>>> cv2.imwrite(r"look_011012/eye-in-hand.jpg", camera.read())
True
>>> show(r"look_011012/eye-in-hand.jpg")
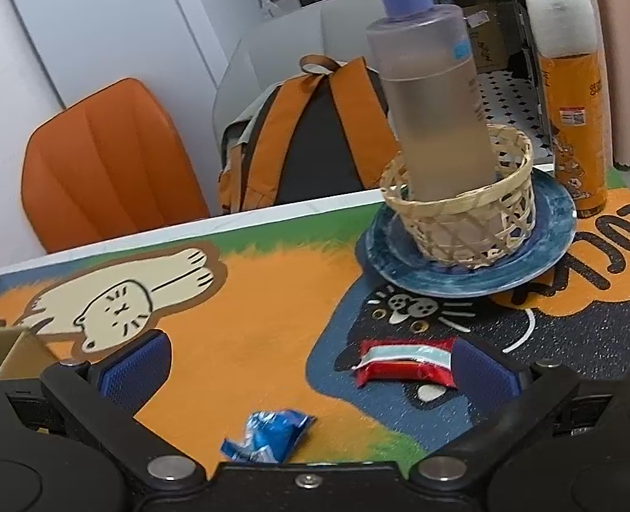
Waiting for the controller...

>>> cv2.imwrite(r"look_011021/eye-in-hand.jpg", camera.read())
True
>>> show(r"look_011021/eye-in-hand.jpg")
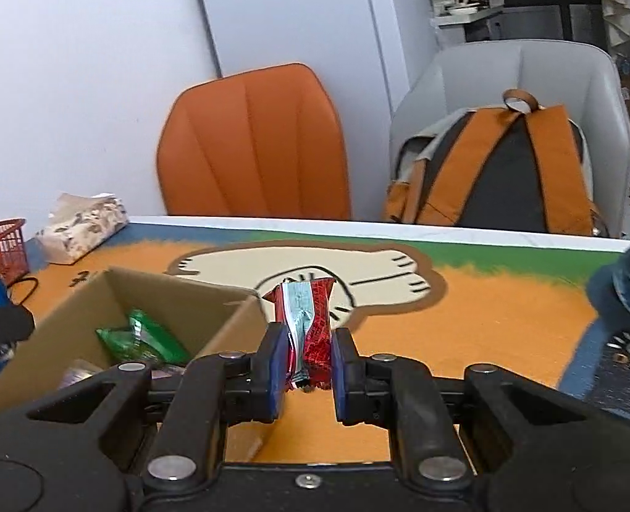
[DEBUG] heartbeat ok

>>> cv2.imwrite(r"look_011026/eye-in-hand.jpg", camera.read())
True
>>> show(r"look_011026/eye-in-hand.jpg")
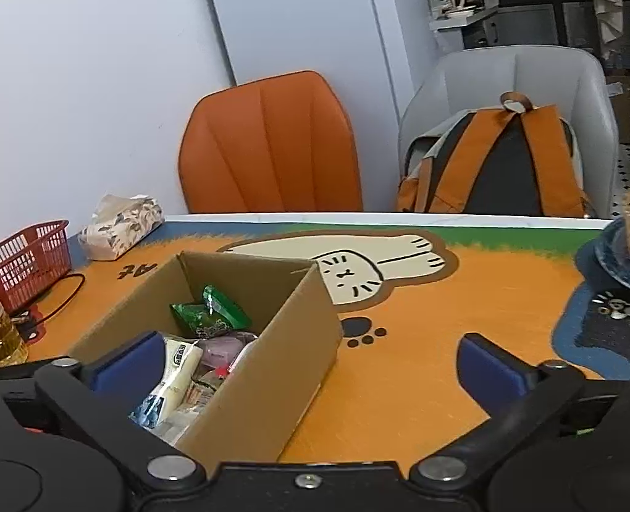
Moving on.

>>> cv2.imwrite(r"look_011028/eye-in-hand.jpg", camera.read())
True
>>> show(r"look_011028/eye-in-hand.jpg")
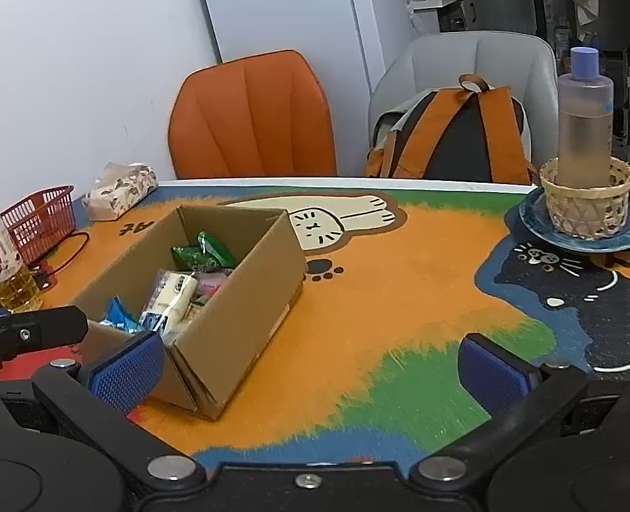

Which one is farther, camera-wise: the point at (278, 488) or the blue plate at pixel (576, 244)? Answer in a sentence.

Comparing the blue plate at pixel (576, 244) and the point at (278, 488), the more distant object is the blue plate at pixel (576, 244).

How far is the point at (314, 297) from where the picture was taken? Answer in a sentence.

The point at (314, 297) sits 20.2 inches from the camera.

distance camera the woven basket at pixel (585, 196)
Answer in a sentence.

Seen from the camera, the woven basket at pixel (585, 196) lies at a depth of 16.2 inches.

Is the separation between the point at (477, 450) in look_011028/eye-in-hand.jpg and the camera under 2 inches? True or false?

False.

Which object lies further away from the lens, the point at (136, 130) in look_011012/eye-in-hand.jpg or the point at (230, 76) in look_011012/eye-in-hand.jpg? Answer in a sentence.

As for the point at (136, 130) in look_011012/eye-in-hand.jpg and the point at (230, 76) in look_011012/eye-in-hand.jpg, the farther away is the point at (136, 130) in look_011012/eye-in-hand.jpg.

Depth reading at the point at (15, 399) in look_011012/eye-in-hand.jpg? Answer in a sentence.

The camera is separated from the point at (15, 399) in look_011012/eye-in-hand.jpg by 3.0 inches.

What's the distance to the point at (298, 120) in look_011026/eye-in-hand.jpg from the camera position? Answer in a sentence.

The distance from the camera to the point at (298, 120) in look_011026/eye-in-hand.jpg comes out to 46.2 inches.

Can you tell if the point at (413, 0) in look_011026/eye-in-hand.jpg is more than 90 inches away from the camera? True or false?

False.

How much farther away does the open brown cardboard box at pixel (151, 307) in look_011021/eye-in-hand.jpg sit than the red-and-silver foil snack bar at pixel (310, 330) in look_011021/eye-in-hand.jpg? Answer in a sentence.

The depth gap between the red-and-silver foil snack bar at pixel (310, 330) in look_011021/eye-in-hand.jpg and the farther open brown cardboard box at pixel (151, 307) in look_011021/eye-in-hand.jpg is 7.9 inches.

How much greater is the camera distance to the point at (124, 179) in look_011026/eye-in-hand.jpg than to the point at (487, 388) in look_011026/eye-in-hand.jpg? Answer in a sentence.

Depth-wise, the point at (124, 179) in look_011026/eye-in-hand.jpg exceeds the point at (487, 388) in look_011026/eye-in-hand.jpg by 37.1 inches.

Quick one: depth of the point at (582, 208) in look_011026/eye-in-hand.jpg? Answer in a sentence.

The point at (582, 208) in look_011026/eye-in-hand.jpg has a depth from the camera of 26.1 inches.

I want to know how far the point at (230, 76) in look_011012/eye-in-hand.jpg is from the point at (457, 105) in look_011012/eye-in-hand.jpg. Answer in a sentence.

Between the point at (230, 76) in look_011012/eye-in-hand.jpg and the point at (457, 105) in look_011012/eye-in-hand.jpg, the distance is 28.0 inches.

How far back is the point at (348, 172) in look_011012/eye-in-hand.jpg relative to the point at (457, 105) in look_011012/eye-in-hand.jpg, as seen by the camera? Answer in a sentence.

With the point at (457, 105) in look_011012/eye-in-hand.jpg set to zero depth, the point at (348, 172) in look_011012/eye-in-hand.jpg sits at 16.4 inches.

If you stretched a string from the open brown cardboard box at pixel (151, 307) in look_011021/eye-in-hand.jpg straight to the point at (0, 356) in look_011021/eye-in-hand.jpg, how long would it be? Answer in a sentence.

The open brown cardboard box at pixel (151, 307) in look_011021/eye-in-hand.jpg and the point at (0, 356) in look_011021/eye-in-hand.jpg sit about 6.4 inches from each other.

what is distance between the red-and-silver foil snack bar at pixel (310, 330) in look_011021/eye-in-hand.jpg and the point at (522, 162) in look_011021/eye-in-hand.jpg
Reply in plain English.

Straight-line distance, the red-and-silver foil snack bar at pixel (310, 330) in look_011021/eye-in-hand.jpg to the point at (522, 162) in look_011021/eye-in-hand.jpg: 24.9 inches.

